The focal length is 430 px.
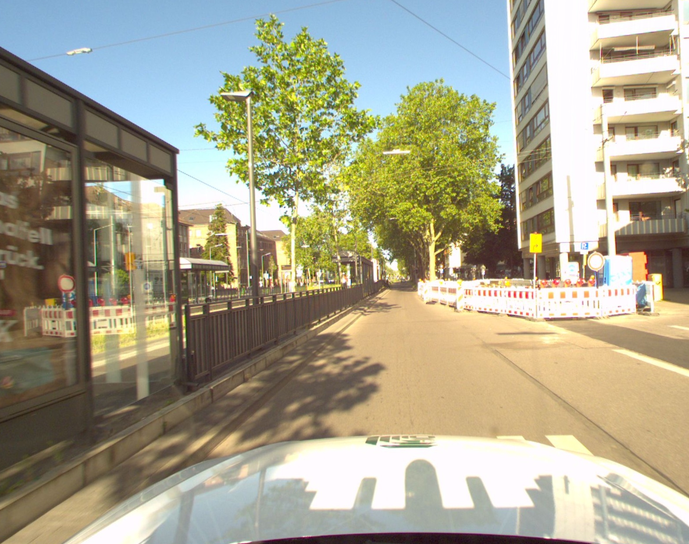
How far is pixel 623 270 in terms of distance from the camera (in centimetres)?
1711

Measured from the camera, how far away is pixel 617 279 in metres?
17.1

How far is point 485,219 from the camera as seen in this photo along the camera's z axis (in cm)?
4480

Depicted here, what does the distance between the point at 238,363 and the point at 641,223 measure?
98.6 ft

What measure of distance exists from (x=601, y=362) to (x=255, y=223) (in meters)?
6.54

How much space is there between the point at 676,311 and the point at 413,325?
33.0 feet

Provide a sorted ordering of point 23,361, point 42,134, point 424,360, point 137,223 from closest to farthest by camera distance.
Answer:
point 23,361 → point 42,134 → point 137,223 → point 424,360

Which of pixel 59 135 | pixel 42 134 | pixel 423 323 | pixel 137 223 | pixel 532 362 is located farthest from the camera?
pixel 423 323

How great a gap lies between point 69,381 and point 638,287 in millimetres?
19777

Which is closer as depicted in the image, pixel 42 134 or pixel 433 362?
pixel 42 134

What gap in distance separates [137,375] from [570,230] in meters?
31.3

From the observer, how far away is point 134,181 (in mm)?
4319

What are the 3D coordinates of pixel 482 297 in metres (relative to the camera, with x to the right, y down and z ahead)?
(5.90, 1.07, 17.37)

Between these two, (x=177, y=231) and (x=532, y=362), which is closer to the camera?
(x=177, y=231)

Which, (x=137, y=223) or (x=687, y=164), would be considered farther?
(x=687, y=164)

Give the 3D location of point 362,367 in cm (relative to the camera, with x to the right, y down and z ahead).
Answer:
(34, 163, 730)

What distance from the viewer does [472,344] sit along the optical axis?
30.3 feet

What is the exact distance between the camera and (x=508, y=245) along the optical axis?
191 feet

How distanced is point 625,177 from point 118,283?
58430 mm

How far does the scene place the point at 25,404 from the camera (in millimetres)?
2965

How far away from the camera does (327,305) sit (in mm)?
13899

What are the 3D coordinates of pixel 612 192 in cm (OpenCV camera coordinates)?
(1855, -540, 2731)

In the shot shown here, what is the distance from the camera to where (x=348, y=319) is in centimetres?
1529
